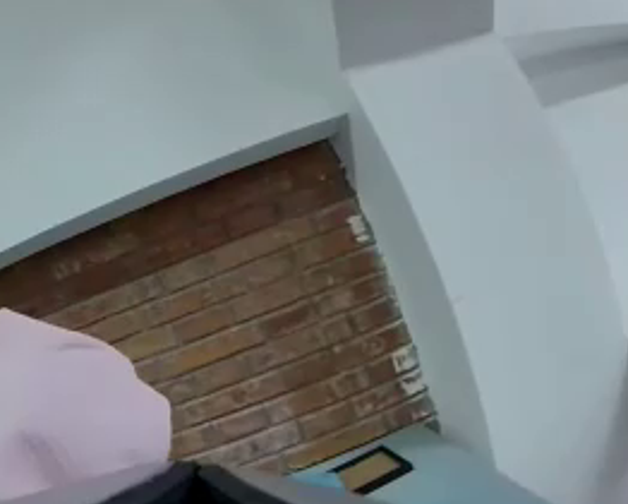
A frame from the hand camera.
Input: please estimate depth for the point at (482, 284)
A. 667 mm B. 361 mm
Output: A
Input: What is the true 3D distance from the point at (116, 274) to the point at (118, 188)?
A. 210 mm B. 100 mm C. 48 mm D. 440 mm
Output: A
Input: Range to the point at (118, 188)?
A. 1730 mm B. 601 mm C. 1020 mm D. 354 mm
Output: B
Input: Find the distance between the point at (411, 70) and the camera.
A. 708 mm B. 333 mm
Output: A
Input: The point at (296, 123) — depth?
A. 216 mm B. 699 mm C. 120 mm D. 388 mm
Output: B
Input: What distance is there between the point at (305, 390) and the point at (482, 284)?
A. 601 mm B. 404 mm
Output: B
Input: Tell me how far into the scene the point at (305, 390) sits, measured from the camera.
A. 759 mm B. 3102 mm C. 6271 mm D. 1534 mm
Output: A
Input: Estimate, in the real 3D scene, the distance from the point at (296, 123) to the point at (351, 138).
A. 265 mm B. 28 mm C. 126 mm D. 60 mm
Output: C
